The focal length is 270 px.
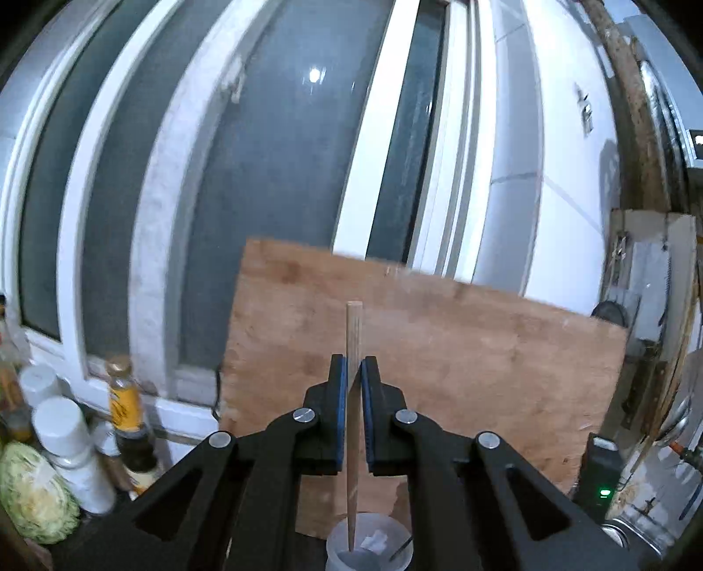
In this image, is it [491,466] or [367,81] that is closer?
[491,466]

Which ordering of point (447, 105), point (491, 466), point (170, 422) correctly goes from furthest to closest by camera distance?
point (447, 105), point (170, 422), point (491, 466)

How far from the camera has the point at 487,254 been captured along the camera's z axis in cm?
33.9

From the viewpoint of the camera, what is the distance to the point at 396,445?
0.071m

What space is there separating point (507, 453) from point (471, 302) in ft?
0.702

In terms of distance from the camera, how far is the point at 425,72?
354 mm

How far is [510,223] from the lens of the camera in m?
0.298

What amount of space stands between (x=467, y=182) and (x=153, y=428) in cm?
57.9

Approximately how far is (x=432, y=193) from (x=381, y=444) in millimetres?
384

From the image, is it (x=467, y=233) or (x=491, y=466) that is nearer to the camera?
(x=491, y=466)

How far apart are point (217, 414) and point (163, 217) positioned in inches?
9.90

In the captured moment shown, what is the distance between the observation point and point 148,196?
0.238 meters

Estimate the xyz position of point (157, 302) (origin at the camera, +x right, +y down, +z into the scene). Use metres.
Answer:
(-0.232, 0.011, 0.267)

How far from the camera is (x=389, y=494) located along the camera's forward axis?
254 mm

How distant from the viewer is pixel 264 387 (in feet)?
0.887

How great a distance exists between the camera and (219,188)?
0.311 meters

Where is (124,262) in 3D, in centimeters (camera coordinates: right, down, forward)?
(-27.6, -3.9, 24.4)
